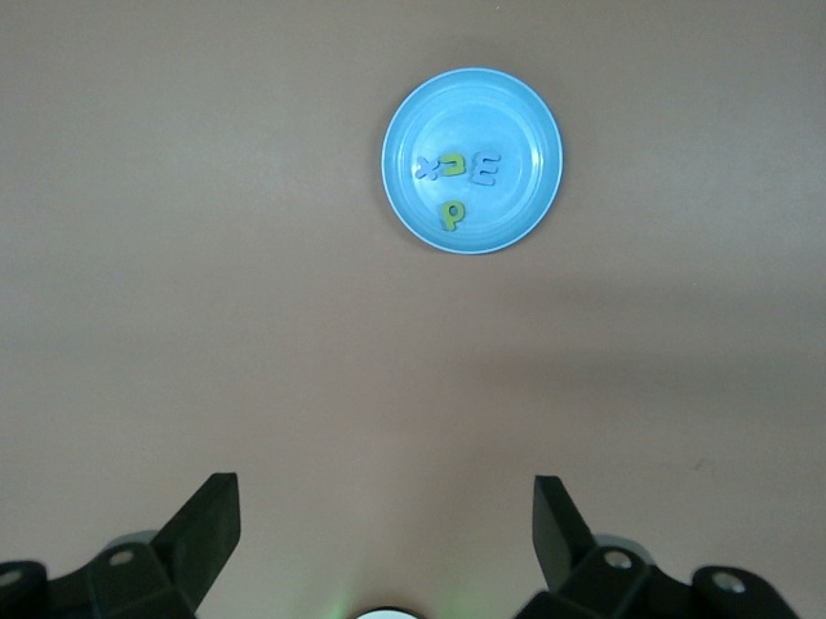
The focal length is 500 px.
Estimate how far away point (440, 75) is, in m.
0.537
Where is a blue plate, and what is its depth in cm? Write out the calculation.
Location: (471, 154)
Edges: (472, 68), (472, 253)
Apparent size = 253 − 68 = 185 px
Real size ≈ 19.9 cm
Distance = focal length × real size / apparent size = 500 × 19.9 / 185 = 53.8 cm
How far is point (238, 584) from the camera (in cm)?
69.3
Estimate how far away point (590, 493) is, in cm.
64.6
